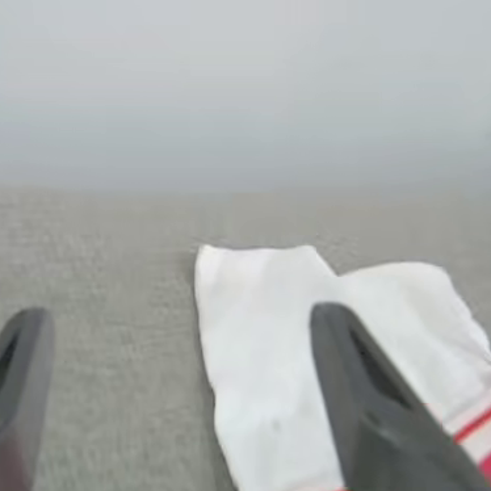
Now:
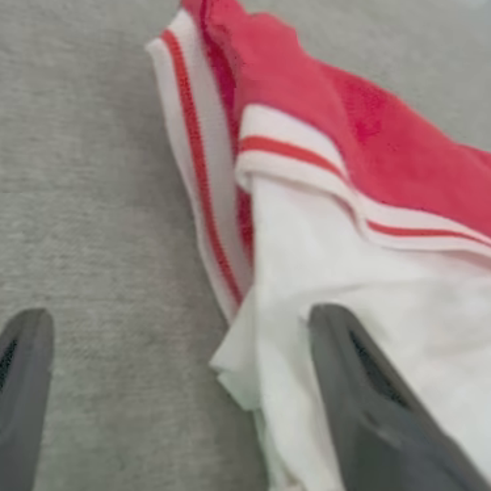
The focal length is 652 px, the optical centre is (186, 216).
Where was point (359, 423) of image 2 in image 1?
on the gripper
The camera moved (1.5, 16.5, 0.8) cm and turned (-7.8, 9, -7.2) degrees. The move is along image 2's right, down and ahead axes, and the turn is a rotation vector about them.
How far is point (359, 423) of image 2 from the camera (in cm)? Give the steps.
In image 1: it moves with the camera, so can't triangulate
Estimated depth ~ 8.1 cm
